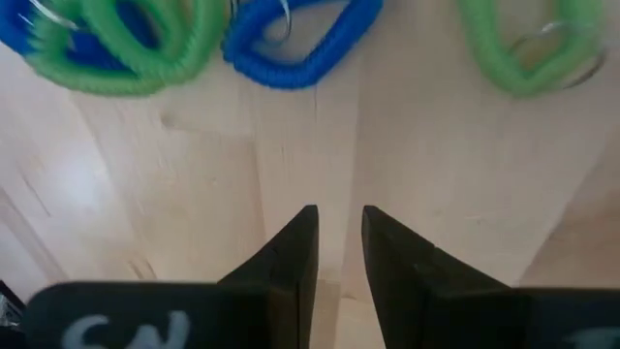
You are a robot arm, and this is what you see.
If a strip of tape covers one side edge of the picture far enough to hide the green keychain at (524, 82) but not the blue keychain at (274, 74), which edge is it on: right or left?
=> right
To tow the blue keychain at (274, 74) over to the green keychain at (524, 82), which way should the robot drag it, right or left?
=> right
